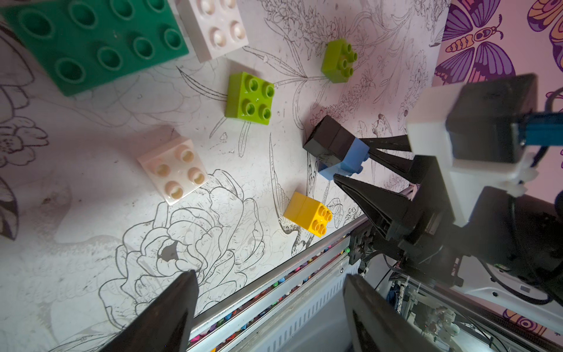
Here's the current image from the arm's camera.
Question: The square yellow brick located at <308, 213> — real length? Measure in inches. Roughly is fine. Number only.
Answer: 2

